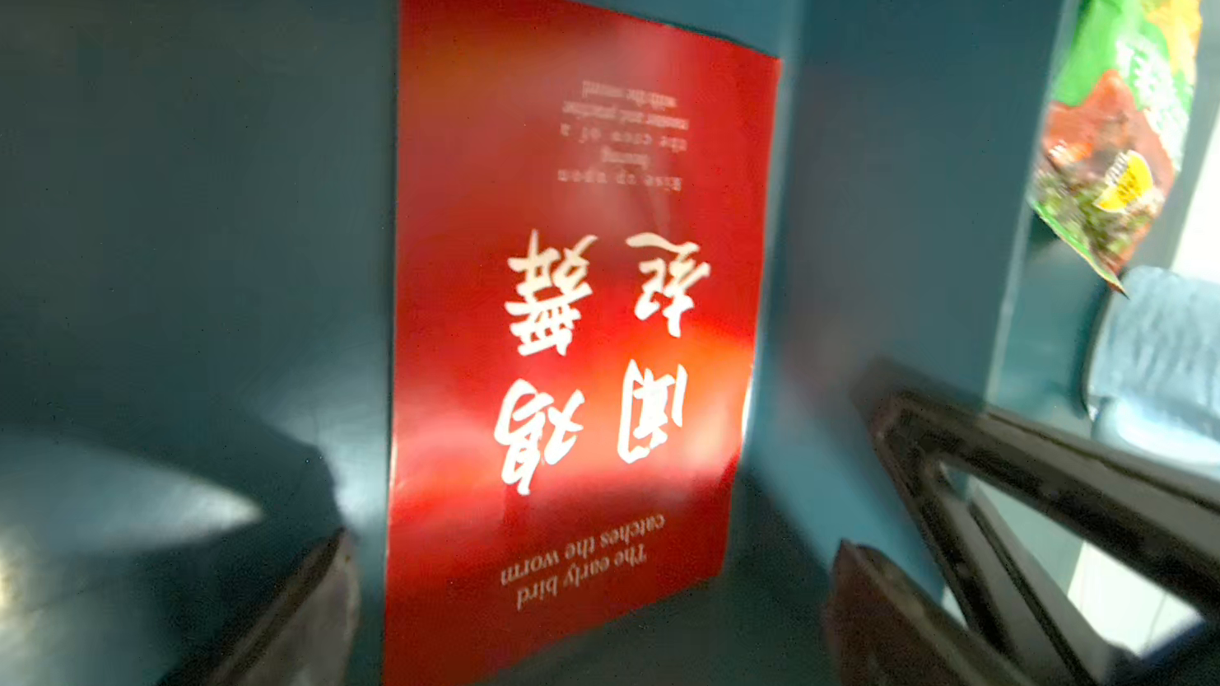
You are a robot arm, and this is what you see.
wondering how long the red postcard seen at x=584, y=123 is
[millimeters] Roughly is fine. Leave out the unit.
136
